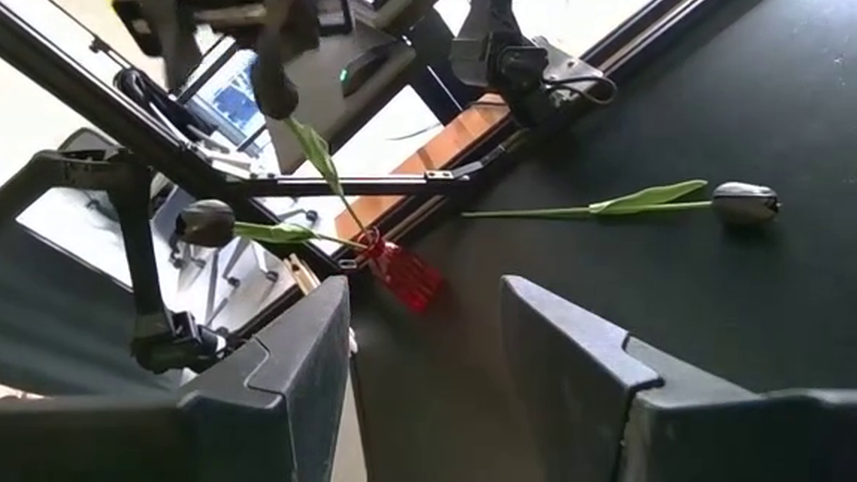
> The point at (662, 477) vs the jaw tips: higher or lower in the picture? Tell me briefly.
The point at (662, 477) is lower in the picture.
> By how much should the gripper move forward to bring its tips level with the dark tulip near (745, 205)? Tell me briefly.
The dark tulip near (745, 205) is 27.5 cm ahead.
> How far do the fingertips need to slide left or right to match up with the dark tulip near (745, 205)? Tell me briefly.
28.0 cm to the right, approximately.
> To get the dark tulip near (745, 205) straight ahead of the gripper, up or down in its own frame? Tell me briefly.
Shift down.
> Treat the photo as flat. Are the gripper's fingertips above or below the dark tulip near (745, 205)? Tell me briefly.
The gripper's fingertips appear below the dark tulip near (745, 205) in the photo.
